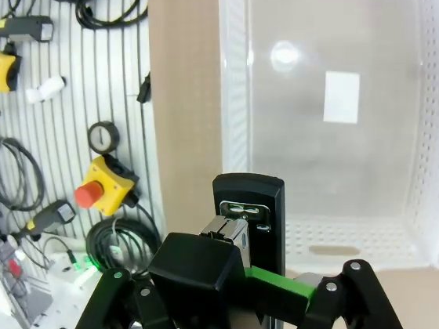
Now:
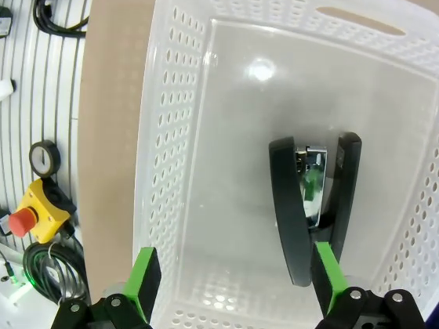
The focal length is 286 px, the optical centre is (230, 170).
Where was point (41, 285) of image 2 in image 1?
[105, 266]
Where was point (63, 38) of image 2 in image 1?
[108, 31]
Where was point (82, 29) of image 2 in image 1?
[125, 19]
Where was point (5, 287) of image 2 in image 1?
[69, 275]
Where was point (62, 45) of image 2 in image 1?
[108, 37]
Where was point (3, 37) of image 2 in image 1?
[47, 42]
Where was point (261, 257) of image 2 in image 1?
[317, 152]
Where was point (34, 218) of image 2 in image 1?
[100, 190]
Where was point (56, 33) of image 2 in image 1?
[101, 27]
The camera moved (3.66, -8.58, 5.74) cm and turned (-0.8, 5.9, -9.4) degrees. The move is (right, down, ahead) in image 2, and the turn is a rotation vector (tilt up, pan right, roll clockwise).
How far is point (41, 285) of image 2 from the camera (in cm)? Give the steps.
In image 1: (105, 266)
Lens distortion: too large to triangulate
Depth ≈ 44.8 cm
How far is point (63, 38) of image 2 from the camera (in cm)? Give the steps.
In image 1: (108, 31)
Lens distortion: too large to triangulate
Depth ≈ 34.1 cm
